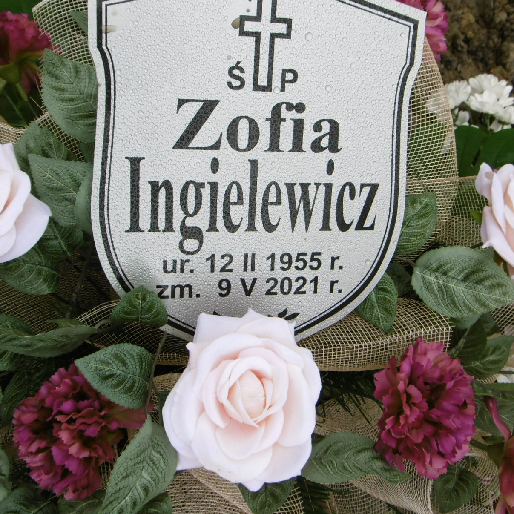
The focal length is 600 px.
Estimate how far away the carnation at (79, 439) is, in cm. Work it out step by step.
Opposite edges: (97, 391), (35, 481)
Actual size: about 7.9 cm
Apparent size = sqrt((97 - 35)^2 + (481 - 391)^2) = 109 px
Depth = focal length * actual size / apparent size = 600 * 7.9 / 109 = 43.5 cm
